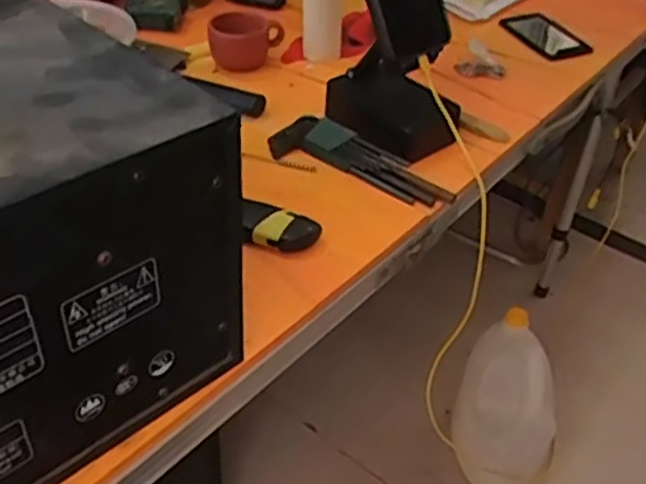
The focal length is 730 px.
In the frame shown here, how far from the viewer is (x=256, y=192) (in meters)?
0.65

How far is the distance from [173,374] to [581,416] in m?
0.91

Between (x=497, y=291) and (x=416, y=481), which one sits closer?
(x=416, y=481)

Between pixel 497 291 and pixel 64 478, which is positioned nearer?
pixel 64 478

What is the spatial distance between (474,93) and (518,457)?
0.47 meters

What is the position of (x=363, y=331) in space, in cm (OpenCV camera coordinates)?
(6.6, 14.5, 117.8)

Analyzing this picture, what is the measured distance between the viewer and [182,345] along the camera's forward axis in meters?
0.44

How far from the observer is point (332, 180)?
665 millimetres

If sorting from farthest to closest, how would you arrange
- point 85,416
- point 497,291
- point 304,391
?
1. point 497,291
2. point 304,391
3. point 85,416

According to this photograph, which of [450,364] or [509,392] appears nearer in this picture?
[509,392]

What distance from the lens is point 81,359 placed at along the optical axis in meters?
0.38

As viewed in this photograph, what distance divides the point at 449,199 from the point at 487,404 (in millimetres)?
407

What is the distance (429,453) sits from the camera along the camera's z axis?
107.8 centimetres

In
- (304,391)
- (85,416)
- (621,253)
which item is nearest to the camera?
(85,416)

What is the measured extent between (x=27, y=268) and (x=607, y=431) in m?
1.06

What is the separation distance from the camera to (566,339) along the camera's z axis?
1225 mm

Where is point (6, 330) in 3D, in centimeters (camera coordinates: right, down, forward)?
(-14.6, 4.1, 33.3)

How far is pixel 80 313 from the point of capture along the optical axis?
0.36m

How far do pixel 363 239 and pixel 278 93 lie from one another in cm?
25.7

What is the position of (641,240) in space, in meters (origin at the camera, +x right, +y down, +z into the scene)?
(0.611, -0.003, 1.401)

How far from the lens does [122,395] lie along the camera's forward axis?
16.45 inches

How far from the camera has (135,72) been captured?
0.39 m

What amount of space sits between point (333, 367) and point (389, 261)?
0.58 m
